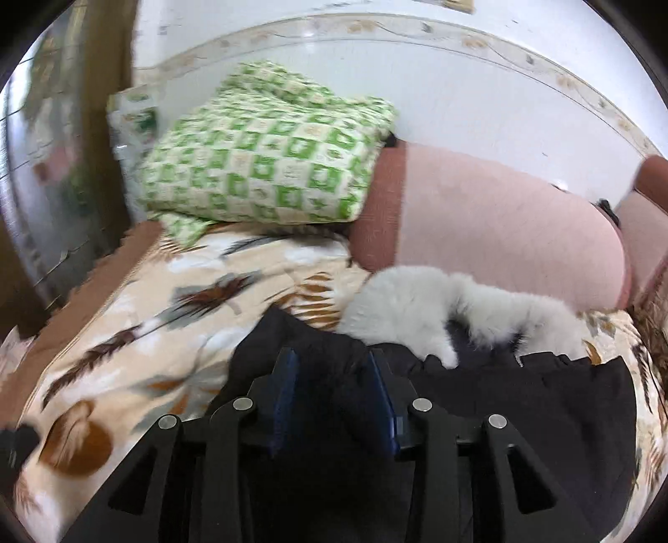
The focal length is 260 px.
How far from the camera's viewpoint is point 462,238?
0.39m

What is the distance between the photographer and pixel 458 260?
40.3cm

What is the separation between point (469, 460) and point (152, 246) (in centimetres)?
59.1

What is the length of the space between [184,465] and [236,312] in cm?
29.0

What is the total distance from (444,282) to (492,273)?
21.2cm

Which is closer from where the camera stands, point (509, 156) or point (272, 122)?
point (272, 122)

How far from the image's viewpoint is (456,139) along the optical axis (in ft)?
1.71

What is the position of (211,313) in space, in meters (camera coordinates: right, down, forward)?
(-0.164, 0.035, 0.329)

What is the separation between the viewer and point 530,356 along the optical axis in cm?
18.9

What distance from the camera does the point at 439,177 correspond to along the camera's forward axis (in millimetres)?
400

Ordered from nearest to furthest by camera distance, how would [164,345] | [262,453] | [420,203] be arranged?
[262,453] < [164,345] < [420,203]

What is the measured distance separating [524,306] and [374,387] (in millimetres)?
256

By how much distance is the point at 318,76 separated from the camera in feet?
1.67

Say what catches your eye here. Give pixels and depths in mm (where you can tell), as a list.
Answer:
- white fur collar (409,309): 236 mm
- black coat (522,401)
- beige leaf-patterned blanket (137,334): 287 mm

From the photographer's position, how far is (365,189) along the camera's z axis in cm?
40.4

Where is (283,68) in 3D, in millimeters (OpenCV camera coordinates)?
(-124, -589, 495)

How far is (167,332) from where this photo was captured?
297mm

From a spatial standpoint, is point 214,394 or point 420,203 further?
point 420,203
